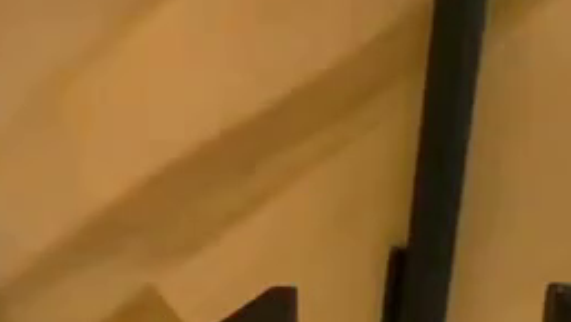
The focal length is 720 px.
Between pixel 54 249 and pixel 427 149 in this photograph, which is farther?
pixel 54 249

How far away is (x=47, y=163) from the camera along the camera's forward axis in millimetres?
163

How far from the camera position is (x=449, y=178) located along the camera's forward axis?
143 mm

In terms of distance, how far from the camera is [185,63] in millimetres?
152

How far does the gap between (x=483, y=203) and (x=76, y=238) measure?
0.090 meters

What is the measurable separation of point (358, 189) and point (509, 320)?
0.141 ft

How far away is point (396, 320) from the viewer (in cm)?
15.5

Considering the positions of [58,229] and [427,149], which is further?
[58,229]

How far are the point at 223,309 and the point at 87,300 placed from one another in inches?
1.27

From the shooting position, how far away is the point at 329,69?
14.6cm

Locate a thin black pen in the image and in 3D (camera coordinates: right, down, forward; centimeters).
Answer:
(449, 74), at (3.2, -1.7, 13.9)

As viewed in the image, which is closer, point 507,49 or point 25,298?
point 507,49

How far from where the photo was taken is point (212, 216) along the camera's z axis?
0.158 metres

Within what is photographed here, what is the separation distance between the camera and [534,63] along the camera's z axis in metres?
0.138

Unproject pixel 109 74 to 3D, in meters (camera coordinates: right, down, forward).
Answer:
(-0.037, -0.018, 0.156)

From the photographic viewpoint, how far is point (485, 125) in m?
0.143

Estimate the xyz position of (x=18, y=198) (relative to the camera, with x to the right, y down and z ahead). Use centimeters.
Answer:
(-6.0, 0.9, 16.6)
